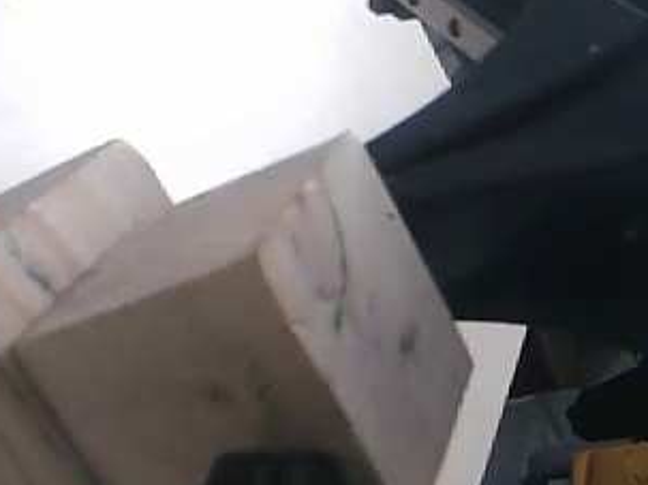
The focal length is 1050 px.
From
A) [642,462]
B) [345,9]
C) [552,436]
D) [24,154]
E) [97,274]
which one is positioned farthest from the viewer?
[552,436]

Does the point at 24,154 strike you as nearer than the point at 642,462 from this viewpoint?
Yes

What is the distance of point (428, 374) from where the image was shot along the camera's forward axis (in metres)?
0.14

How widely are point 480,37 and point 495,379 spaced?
567 millimetres

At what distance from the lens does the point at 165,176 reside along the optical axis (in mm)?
510

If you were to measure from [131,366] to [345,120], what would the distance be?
0.59m

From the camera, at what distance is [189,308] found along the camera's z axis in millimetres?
116

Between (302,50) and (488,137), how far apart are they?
50.7cm

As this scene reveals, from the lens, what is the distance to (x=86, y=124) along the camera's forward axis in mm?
470

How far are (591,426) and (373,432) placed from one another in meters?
1.94

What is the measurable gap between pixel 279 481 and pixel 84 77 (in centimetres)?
40.0

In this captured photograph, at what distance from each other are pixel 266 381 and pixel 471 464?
2.045 feet

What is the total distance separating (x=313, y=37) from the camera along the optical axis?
70.2 cm

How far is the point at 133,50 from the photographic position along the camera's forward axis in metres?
0.52

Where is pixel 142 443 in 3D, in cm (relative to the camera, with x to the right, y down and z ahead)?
(-2.2, 2.4, 12.7)

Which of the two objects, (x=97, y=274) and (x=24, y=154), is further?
(x=24, y=154)

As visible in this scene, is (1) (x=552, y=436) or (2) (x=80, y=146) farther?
(1) (x=552, y=436)

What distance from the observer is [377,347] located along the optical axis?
0.13 m

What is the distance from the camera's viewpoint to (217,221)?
13.4 centimetres

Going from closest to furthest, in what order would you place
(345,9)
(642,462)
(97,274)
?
(97,274)
(345,9)
(642,462)

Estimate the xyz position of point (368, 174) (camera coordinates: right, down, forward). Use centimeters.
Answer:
(0.6, -0.9, 14.2)

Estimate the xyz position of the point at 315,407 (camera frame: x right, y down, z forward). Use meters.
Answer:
(-0.001, 0.018, 0.116)

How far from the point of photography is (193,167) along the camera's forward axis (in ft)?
1.74
